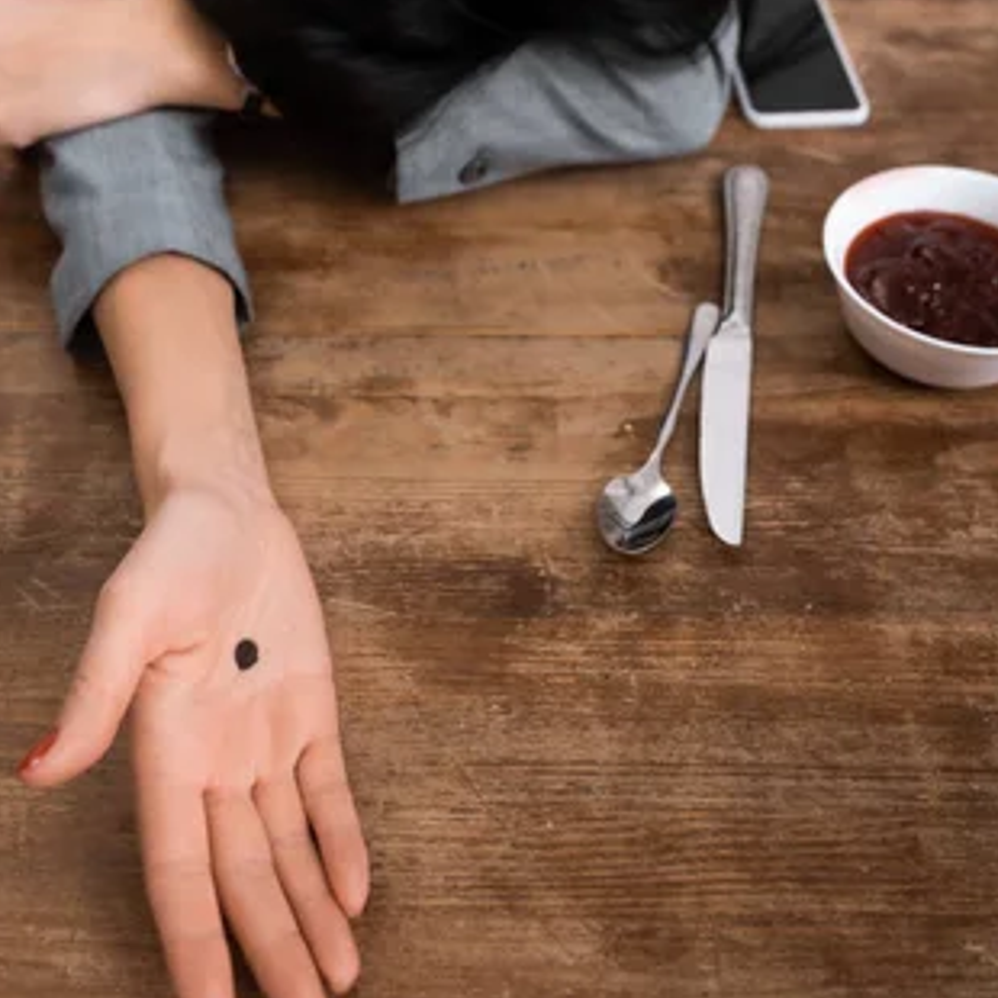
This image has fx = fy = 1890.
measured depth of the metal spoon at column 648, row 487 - 33 in
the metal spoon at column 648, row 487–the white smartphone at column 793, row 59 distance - 13 in
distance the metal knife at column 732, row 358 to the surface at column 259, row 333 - 9 in
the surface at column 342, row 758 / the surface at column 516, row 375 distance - 8 in
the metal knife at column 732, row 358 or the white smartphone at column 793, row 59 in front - the metal knife
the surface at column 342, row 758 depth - 30 in
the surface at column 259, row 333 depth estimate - 36 in
